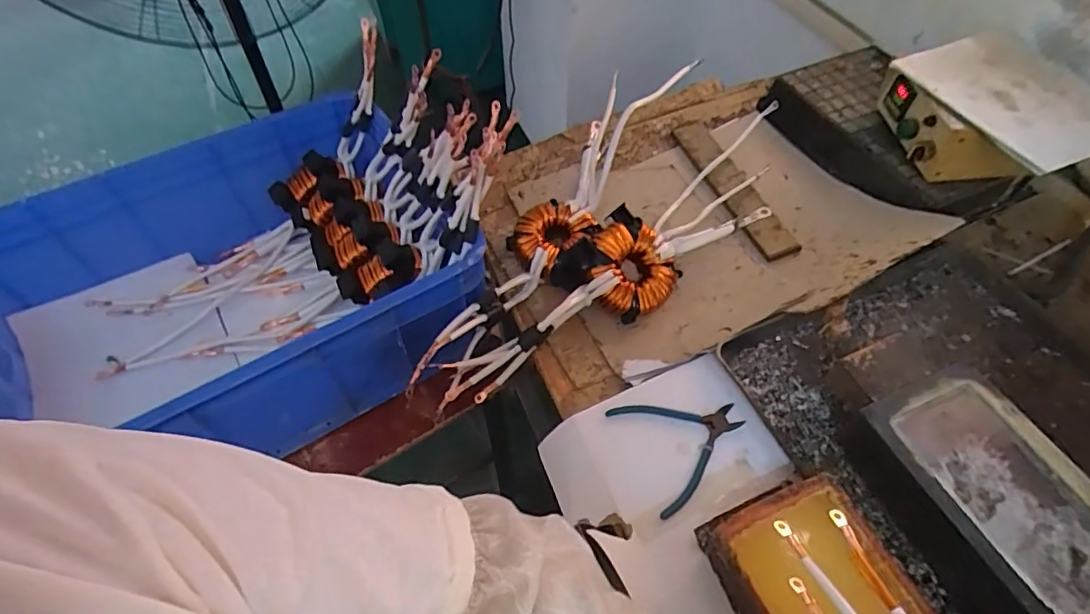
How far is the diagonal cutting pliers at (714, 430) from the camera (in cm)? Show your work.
Opposite edges: (605, 412), (729, 411)
True span across the line of sight ≈ 13.7 cm
Span in the image = √((729 − 605)² + (412 − 411)²) = 124 px
Focal length ≈ 560 px
Depth = focal length × true span / span in the image = 560 × 13.7 / 124 = 61.9 cm
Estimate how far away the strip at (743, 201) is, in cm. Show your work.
Opposite edges: (684, 125), (786, 256)
True span across the line of sight ≈ 25.8 cm
Span in the image = √((786 − 684)² + (256 − 125)²) = 166 px
Depth = focal length × true span / span in the image = 560 × 25.8 / 166 = 87.0 cm
